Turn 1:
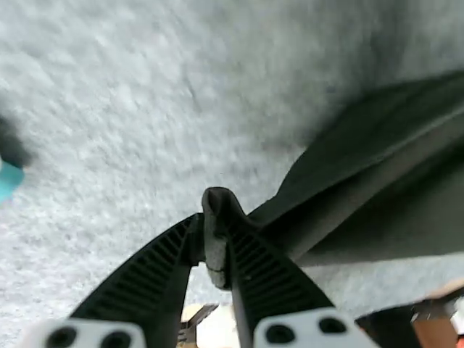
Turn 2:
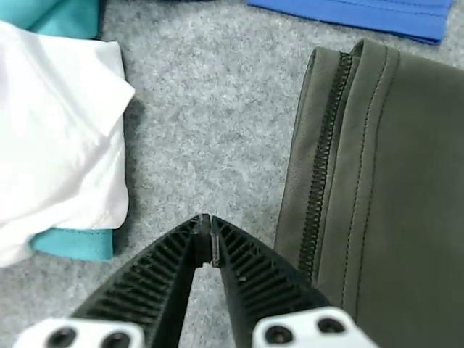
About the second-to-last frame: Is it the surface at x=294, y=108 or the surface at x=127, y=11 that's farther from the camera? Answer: surface at x=294, y=108
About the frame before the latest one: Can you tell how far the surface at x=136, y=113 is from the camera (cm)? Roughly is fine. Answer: 13
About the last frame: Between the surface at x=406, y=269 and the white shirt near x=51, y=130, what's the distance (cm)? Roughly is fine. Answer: 16
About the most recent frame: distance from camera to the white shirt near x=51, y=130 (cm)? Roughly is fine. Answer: 13
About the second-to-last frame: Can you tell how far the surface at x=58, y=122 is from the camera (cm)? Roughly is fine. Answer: 13
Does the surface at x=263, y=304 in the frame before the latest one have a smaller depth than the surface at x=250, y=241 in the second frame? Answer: Yes
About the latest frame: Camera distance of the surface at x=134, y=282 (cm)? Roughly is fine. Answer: 9
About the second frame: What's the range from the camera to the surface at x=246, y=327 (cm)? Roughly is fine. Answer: 8
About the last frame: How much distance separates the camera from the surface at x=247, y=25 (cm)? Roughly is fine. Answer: 17
